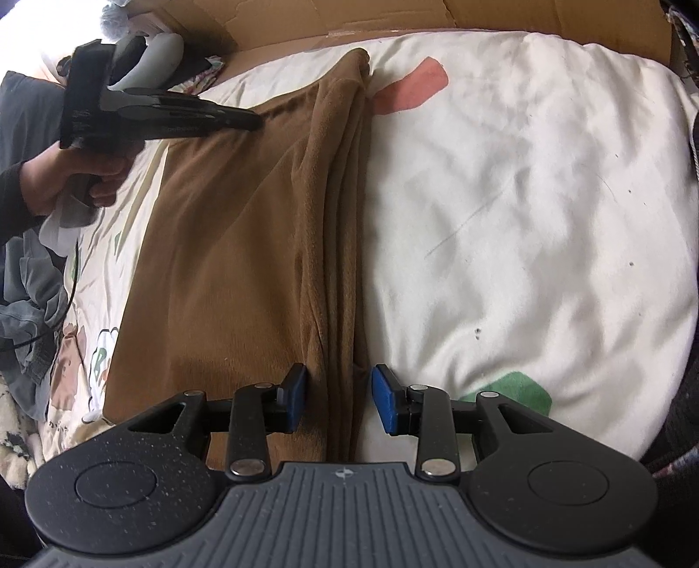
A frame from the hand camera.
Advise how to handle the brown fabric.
Pinch it gently by an edge and lift slowly so the folds don't bunch up.
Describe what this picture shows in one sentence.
A black gripper with blue-tipped fingers is positioned over a folded brown cloth on white patterned bedding, while a person's hand holds another gripper device at the left.
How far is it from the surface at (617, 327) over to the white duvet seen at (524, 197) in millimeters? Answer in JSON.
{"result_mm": 83}
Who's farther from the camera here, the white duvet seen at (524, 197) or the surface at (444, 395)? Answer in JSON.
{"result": "white duvet seen at (524, 197)"}
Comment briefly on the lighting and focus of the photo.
Soft, even light; mostly sharp focus.
